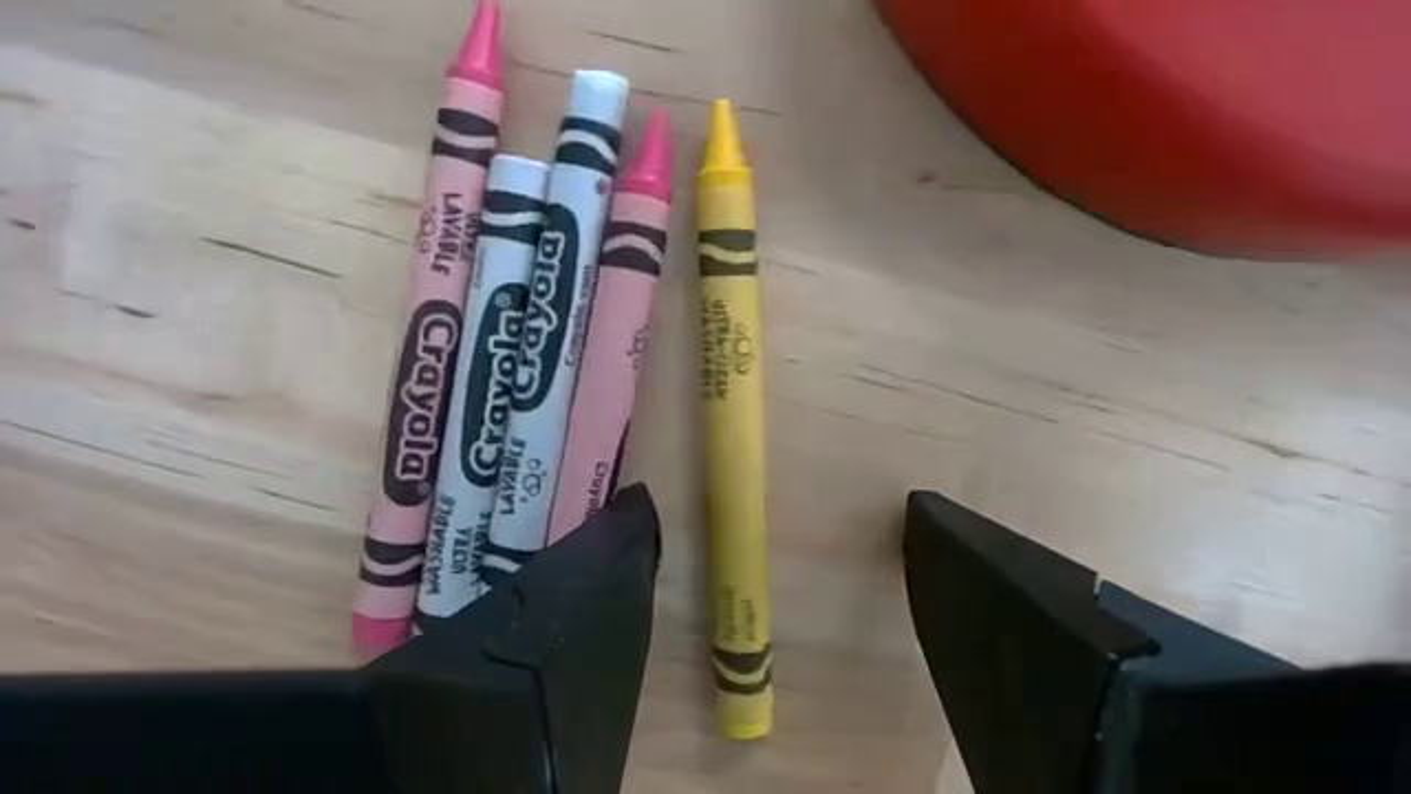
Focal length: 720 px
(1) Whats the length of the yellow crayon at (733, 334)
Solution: 94 mm
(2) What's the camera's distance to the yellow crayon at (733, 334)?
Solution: 103 mm
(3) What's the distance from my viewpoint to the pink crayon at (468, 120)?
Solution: 100 mm
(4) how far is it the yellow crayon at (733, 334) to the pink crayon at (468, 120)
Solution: 48 mm
